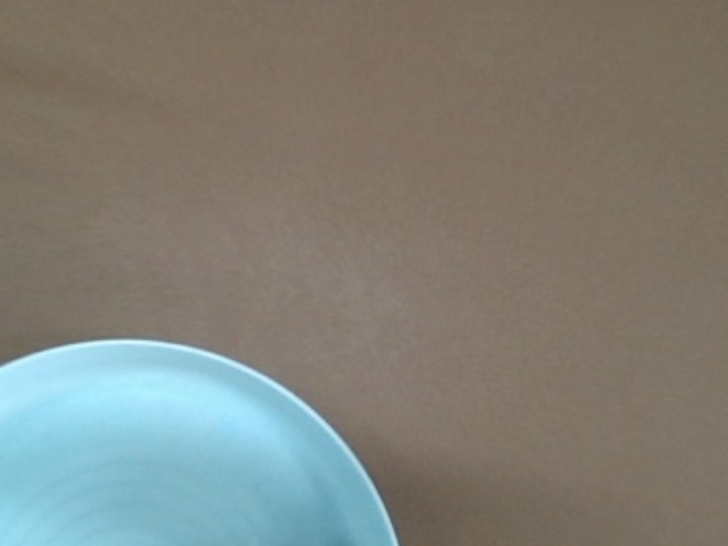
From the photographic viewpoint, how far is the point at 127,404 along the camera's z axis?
0.814ft

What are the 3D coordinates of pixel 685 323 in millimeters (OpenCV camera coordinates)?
(117, 19, 288)

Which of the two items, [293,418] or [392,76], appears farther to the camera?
[392,76]

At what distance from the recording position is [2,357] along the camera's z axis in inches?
10.04

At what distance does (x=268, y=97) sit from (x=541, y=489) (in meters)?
0.171

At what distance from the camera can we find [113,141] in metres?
0.270

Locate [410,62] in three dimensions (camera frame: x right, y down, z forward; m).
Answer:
(0.017, -0.078, 0.288)

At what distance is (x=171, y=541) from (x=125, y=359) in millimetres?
63

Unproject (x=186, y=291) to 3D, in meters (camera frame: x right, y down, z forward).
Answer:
(-0.063, 0.007, 0.266)

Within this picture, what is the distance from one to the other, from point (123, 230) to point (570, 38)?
0.181 metres

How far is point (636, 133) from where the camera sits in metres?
0.296

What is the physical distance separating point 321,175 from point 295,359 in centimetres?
6.7

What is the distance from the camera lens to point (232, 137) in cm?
27.6

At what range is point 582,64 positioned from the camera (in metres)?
0.297

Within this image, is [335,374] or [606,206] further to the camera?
[606,206]

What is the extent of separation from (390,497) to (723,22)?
22.1cm

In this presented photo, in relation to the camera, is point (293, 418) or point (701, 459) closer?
point (293, 418)

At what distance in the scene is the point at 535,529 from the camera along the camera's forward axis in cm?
27.0

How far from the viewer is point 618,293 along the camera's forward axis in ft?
0.939

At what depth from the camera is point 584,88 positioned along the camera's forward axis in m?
0.296

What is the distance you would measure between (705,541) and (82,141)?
10.41 inches
